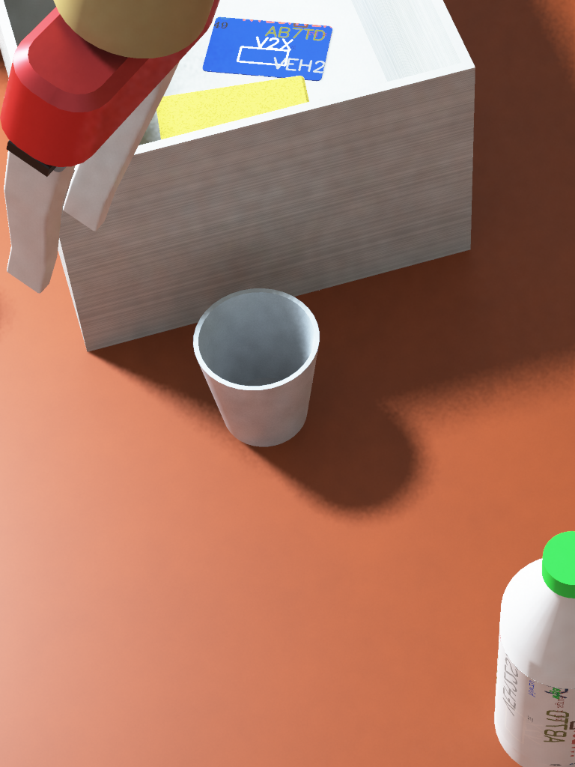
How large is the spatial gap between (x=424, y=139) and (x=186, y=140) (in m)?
0.153

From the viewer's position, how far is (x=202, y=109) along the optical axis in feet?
4.386

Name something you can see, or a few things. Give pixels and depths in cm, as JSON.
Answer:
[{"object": "card", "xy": [267, 49], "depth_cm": 140.1}]

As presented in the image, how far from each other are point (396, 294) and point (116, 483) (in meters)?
0.223

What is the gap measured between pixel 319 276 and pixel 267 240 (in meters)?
0.059

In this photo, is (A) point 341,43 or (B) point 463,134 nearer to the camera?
(B) point 463,134

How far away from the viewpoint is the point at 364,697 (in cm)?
110.9

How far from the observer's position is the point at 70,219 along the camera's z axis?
1.157 m

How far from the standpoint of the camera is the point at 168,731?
1105 mm

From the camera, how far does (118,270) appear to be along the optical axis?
1206mm

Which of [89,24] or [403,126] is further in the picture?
[403,126]

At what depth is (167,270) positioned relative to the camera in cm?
121.8

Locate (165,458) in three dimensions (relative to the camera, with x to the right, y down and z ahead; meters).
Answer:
(-0.076, 0.046, 1.211)

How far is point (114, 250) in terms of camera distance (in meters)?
1.190

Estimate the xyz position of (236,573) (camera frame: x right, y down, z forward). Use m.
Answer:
(-0.030, 0.112, 1.161)

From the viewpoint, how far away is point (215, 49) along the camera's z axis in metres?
1.404

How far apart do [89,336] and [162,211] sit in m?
0.117

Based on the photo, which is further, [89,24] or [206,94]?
[206,94]
